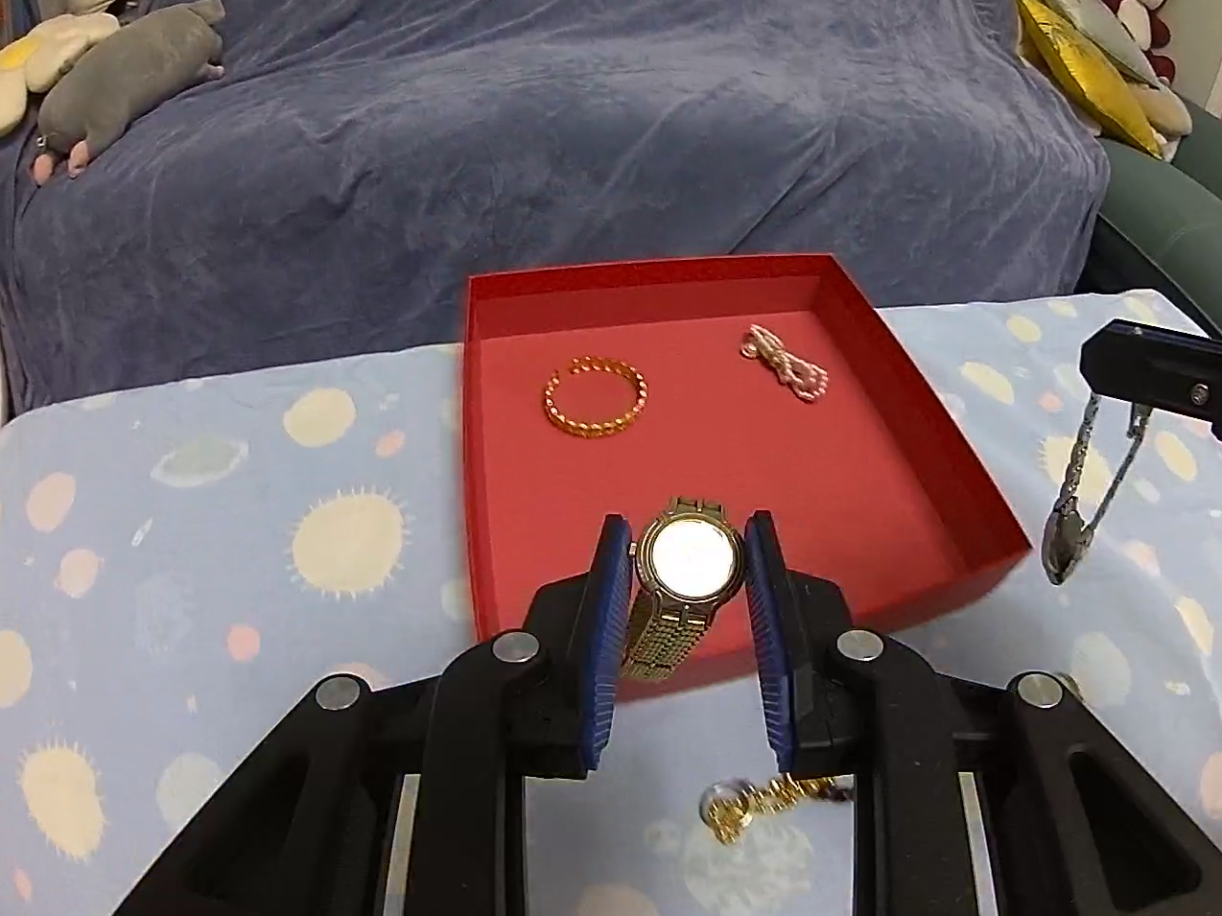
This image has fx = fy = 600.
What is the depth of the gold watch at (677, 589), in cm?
11.9
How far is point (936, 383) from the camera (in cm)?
38.6
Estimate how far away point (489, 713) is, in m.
0.065
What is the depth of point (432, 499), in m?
0.276
